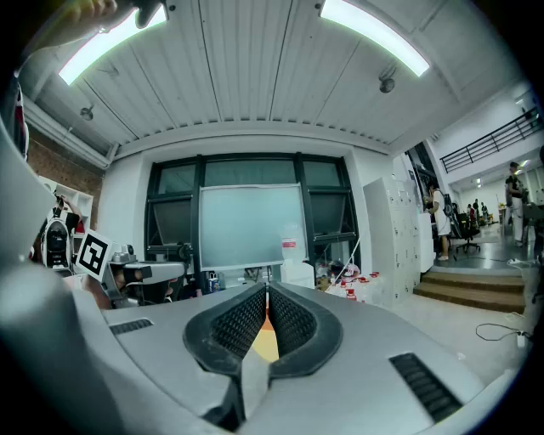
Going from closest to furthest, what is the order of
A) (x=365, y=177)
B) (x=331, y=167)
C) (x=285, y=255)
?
(x=285, y=255) < (x=365, y=177) < (x=331, y=167)

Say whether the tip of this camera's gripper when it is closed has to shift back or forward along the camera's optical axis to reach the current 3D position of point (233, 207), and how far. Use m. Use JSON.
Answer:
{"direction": "forward", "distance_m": 1.744}

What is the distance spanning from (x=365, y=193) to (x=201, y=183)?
8.481 feet

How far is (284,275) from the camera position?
50.65 inches

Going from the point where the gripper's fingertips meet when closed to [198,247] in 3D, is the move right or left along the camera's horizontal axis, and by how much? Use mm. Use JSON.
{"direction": "left", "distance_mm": 1005}

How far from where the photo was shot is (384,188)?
1.370m

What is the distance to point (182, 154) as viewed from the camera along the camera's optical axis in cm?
172.5

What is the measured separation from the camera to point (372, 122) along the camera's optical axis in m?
1.496

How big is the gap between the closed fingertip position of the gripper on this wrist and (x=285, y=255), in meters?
1.309

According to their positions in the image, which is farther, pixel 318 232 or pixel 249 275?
pixel 318 232

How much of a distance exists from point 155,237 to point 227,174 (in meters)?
1.678

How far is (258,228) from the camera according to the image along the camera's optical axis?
185.3 centimetres

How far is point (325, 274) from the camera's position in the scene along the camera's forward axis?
214.1 centimetres

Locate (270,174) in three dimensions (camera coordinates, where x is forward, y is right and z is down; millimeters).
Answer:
(2063, 10, -736)

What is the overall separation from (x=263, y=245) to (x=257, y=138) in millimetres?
1570

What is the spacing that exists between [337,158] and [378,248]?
1751 mm

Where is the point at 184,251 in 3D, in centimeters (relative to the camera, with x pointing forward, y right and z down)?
(140.9, -106.2, 40.2)

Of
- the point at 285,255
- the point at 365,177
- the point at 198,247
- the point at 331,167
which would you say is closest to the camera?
the point at 285,255

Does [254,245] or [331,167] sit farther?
[331,167]

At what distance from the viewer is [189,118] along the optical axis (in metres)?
1.369

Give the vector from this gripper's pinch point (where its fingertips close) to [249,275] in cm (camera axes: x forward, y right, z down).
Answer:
(176.9, -31.1, 82.5)

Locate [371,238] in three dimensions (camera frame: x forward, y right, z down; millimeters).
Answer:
(1639, 1541, 294)

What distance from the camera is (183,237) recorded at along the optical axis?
1854 mm

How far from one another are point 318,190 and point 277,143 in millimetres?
972

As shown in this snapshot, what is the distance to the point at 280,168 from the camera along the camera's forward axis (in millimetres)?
2098

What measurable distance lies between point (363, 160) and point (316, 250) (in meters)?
1.860

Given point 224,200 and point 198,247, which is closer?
point 198,247
